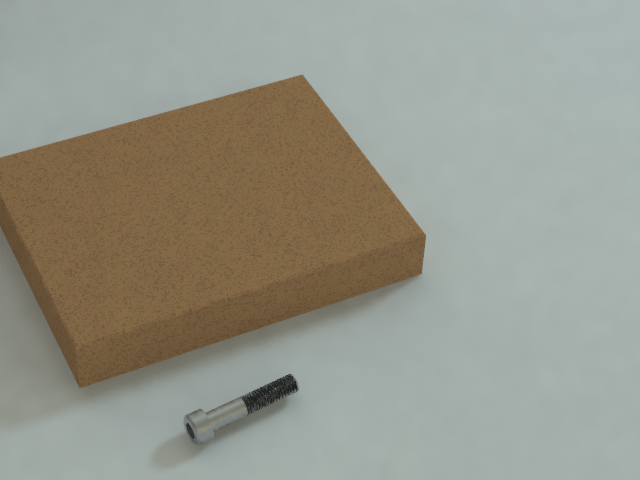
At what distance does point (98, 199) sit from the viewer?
2.093ft

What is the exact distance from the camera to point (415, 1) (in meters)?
0.791

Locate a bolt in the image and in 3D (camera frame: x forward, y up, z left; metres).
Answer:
[236, 409], at (0.579, -0.064, 0.032)

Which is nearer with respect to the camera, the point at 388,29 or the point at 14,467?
the point at 14,467

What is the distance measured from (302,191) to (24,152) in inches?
4.79

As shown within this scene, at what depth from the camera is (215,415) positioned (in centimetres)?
57.5

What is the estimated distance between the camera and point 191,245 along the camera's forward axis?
0.620m

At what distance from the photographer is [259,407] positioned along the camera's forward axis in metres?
0.584

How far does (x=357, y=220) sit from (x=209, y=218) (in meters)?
0.061

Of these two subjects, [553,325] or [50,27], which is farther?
[50,27]

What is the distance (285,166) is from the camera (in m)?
0.657

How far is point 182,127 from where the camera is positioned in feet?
2.209

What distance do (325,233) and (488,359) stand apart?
0.276 ft

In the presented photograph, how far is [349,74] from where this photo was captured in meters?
0.745

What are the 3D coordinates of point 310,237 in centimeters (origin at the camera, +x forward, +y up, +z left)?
(62.6, 0.1, 0.4)

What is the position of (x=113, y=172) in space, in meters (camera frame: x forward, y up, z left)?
(0.650, 0.029, 0.088)

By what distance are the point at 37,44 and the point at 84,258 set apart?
7.10 inches

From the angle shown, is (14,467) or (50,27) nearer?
(14,467)
